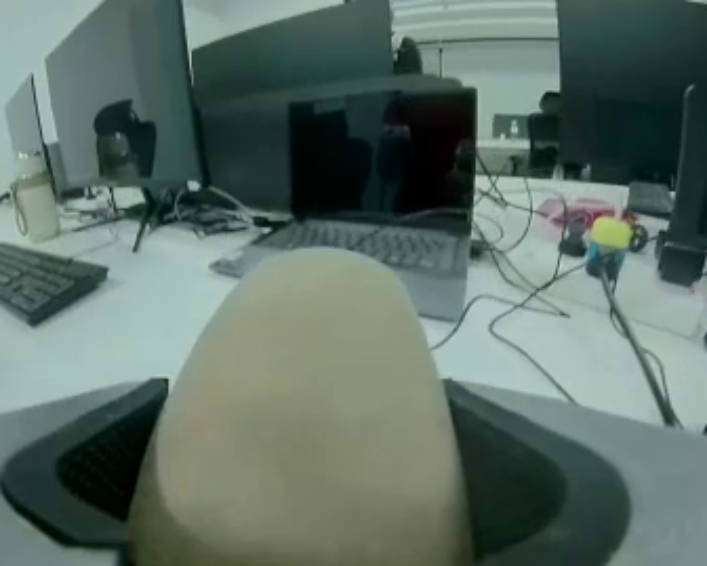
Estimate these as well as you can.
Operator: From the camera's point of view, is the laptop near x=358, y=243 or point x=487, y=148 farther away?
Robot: point x=487, y=148
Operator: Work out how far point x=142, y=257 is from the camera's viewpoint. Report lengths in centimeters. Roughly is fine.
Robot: around 44 cm
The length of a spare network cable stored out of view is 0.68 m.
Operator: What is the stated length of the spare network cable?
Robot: The stated length of the spare network cable is 0.68 m.
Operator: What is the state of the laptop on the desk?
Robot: Open, with a dark screen
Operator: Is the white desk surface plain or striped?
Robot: Plain
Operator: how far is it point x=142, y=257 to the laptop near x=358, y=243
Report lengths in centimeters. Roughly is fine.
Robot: around 35 cm
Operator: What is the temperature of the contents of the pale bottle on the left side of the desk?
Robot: The temperature of the bottle's contents cannot be determined from the photo.
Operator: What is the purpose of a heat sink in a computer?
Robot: A heat sink draws heat away from components such as the processor to prevent overheating.
